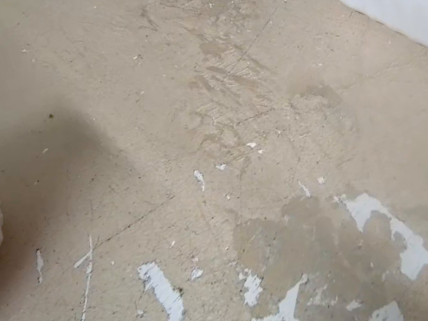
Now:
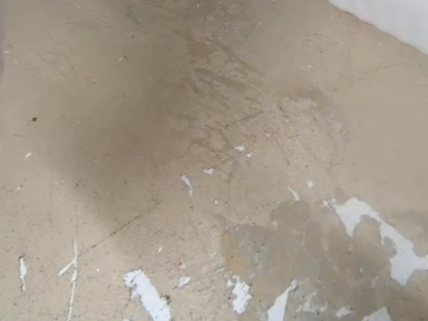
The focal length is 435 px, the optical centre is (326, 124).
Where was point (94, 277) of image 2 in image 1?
[109, 269]
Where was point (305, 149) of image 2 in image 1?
[316, 145]
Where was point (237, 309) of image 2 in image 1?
[249, 302]
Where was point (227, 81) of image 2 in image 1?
[239, 79]
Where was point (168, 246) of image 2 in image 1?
[181, 239]
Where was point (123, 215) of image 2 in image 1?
[137, 209]
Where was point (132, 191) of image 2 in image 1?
[146, 186]
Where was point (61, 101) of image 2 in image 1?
[77, 98]
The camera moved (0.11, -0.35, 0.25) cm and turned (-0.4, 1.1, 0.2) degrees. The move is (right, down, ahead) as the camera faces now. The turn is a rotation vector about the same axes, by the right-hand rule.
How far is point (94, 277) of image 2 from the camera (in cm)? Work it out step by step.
Same point in image 1: (109, 269)
Lens distortion: small, but non-square pixels can throw off triangulation
Depth by eye ≈ 21.1 cm
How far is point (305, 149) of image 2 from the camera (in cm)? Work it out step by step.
Same point in image 1: (316, 145)
Lens distortion: small
Corrected for the turn = (316, 145) rotated by (0.4, -1.1, -0.2) degrees = (308, 142)
Disparity in y = 142 − 149 = -7 px, too small to triangulate
Depth by eye ≈ 23.4 cm
